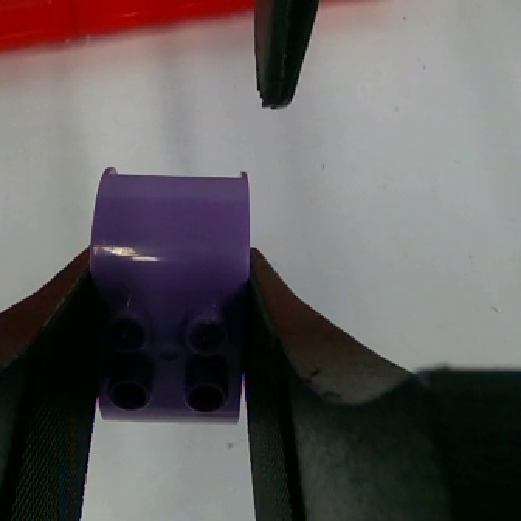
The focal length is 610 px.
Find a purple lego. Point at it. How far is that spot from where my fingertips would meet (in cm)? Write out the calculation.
Where the fingertips would meet: pixel (173, 259), depth ~ 14.9 cm
Purple lego: pixel (171, 236), depth ~ 12.2 cm
Forward = object depth - fingertip depth = 12.2 - 14.9 = -2.7 cm
Right of the fingertips ~ 0.1 cm
Down from the fingertips ~ -0.8 cm
Straight-line distance = sqrt(forward**2 + right**2 + down**2) = sqrt((-2.7)**2 + 0.1**2 + (-0.8)**2) = 2.8 cm
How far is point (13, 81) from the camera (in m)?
0.445
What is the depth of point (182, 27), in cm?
45.6
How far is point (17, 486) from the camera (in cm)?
7.5
